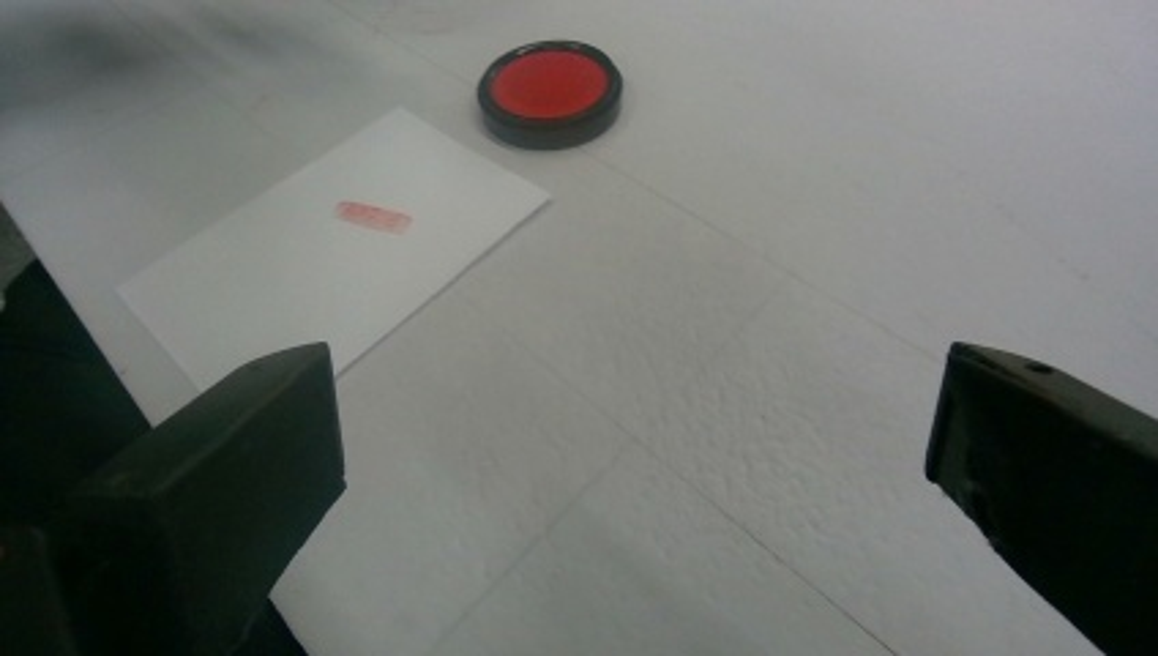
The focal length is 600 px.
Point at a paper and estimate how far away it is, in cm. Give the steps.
Pixel: (320, 266)
Endpoints: (179, 362), (484, 159)
Apparent span = √((484 − 179)² + (362 − 159)²) = 366 px
Actual span ≈ 14.6 cm
Distance from the camera = focal length × actual span / apparent span = 600 × 14.6 / 366 = 23.9 cm
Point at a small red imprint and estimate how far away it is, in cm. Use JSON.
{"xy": [364, 214], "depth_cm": 25.4}
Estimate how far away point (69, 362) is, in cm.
23.8
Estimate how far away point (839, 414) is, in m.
0.19
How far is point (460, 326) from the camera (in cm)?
22.0
